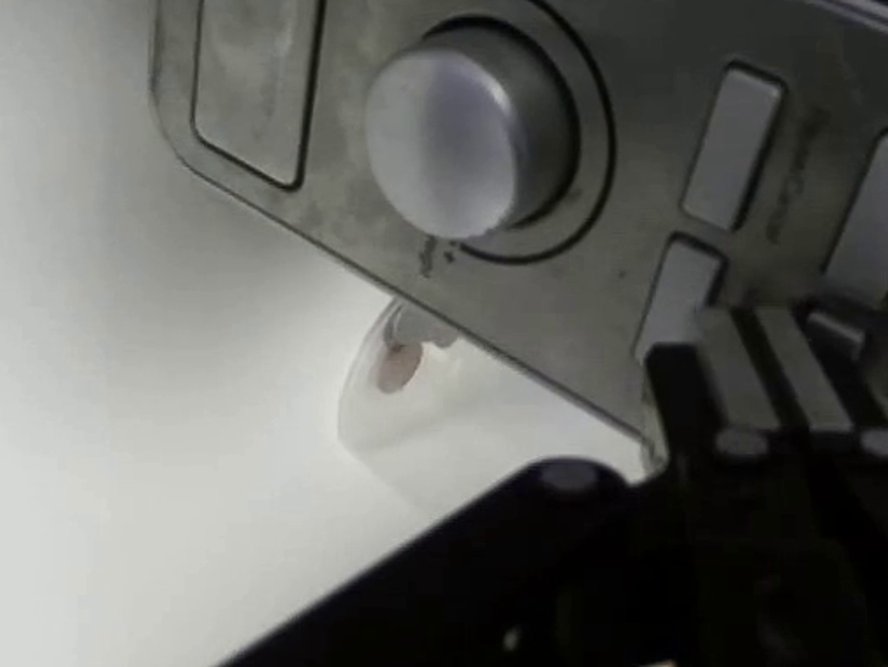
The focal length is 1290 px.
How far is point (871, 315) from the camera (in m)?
0.158
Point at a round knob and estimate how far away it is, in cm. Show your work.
Location: (468, 117)
Opposite edges: (437, 34), (501, 228)
Size in the image = √((501 - 437)² + (228 - 34)²) = 204 px
Physical size ≈ 2.7 cm
Depth = focal length · physical size / size in the image = 1290 · 2.7 / 204 = 17.1 cm
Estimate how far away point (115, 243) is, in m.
0.258
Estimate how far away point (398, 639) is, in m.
0.099
